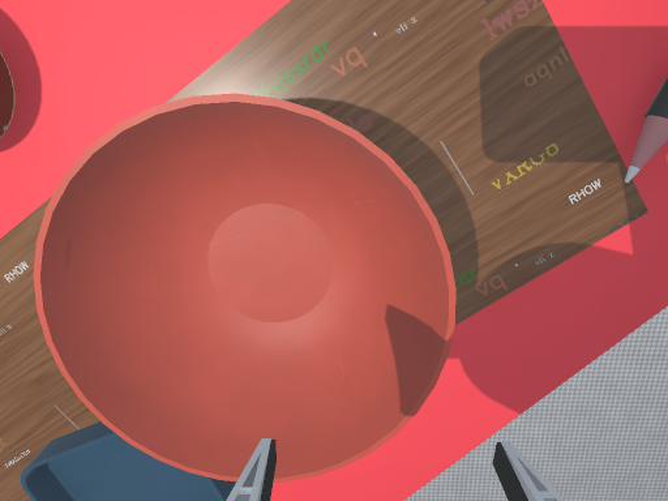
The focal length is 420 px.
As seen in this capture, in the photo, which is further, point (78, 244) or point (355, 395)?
point (355, 395)

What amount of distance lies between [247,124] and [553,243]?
0.19 m

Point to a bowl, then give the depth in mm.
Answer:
[244, 286], 259 mm

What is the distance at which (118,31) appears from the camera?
22.3cm

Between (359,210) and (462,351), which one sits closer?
(359,210)

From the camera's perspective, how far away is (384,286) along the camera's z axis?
0.778 ft

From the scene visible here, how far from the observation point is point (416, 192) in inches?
6.70

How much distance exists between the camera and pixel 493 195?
0.797ft

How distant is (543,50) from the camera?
220 millimetres

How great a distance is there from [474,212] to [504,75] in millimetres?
74

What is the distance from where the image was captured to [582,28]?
0.22 meters

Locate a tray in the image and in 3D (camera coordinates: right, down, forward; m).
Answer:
[111,472], at (-0.160, 0.160, 0.305)

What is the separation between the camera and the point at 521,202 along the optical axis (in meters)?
0.24

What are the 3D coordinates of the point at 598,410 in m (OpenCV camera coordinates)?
(0.779, 0.471, 1.246)

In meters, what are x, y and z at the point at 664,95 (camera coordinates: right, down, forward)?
(0.168, -0.078, 0.214)

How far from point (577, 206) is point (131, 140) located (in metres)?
0.24

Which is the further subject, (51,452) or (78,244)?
(51,452)

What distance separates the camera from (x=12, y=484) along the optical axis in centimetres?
31.4

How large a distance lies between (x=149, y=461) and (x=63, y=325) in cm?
15.3
